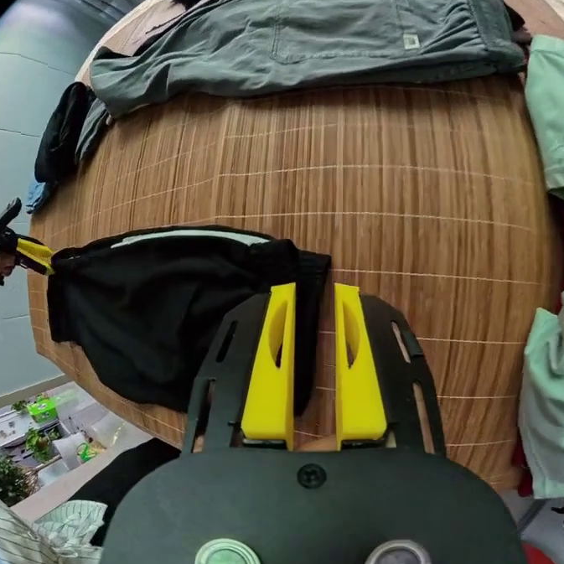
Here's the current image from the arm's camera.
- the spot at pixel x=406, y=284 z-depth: 8 inches.
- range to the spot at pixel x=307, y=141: 10 inches.
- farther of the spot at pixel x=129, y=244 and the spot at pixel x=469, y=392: The spot at pixel x=129, y=244.
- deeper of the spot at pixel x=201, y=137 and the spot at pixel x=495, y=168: The spot at pixel x=201, y=137.
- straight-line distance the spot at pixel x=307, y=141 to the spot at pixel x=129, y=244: 11 inches.
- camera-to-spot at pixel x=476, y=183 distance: 7 inches.
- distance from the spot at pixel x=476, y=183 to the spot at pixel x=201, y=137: 14 inches.
